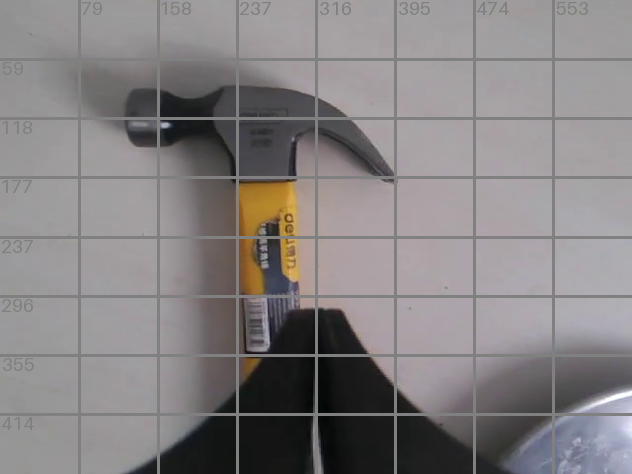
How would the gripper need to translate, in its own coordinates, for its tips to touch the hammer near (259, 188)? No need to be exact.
left: 0.02 m, up: 0.01 m, forward: 0.08 m
